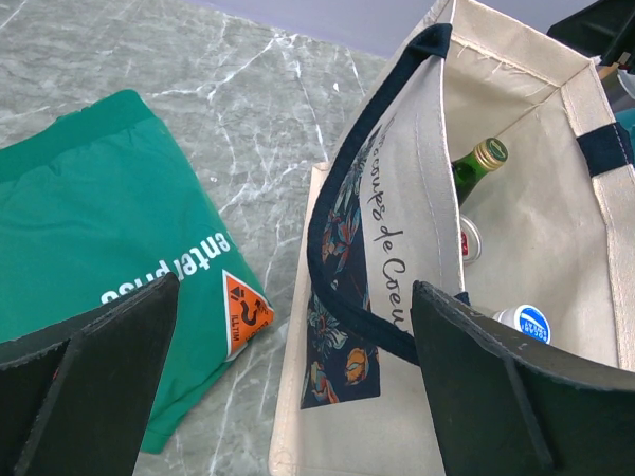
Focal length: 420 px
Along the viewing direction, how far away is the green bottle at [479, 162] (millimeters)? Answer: Roughly 369mm.
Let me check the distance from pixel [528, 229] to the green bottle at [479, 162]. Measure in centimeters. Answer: Roughly 7.3cm.
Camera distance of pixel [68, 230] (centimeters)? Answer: Maybe 32.0cm.
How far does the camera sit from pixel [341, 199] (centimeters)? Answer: Approximately 30.7cm.
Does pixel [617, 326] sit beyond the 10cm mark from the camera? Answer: yes
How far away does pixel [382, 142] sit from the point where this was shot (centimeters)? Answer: 26.9cm from the camera.
